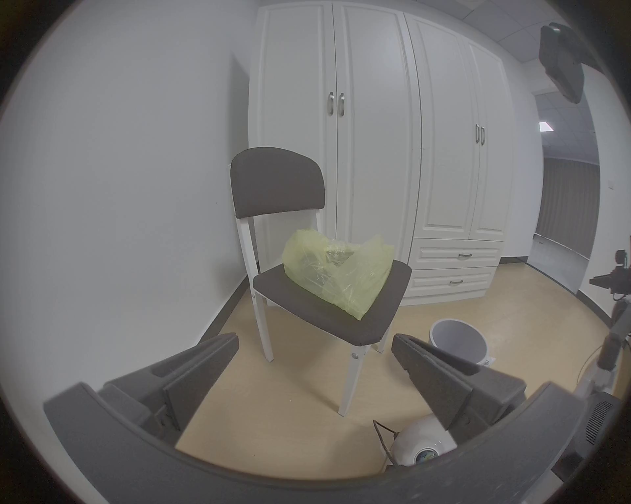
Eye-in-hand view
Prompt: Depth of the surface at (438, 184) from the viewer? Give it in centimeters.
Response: About 69.5cm.

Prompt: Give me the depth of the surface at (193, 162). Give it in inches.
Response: Looks like 23.2in.

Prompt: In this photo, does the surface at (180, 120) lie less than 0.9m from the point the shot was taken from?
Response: Yes

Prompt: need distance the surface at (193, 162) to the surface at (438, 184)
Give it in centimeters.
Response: Straight line: 114.4cm.

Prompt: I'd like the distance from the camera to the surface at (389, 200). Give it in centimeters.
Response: About 73.9cm from the camera.

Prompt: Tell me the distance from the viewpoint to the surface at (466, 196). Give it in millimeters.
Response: Approximately 702mm.

